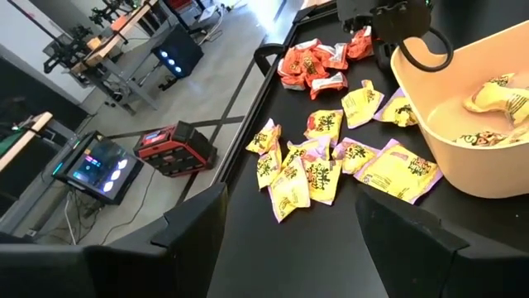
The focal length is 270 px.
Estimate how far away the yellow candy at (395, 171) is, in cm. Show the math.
True span: about 7.2 cm
Edge pixels: (374, 159), (427, 190)
Span in the image = sqrt((427 - 374)^2 + (190 - 159)^2) = 61 px
Depth = focal length * true span / span in the image = 270 * 7.2 / 61 = 31.9 cm
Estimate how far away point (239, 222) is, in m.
0.443
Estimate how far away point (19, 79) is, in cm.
374.1
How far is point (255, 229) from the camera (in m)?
0.415
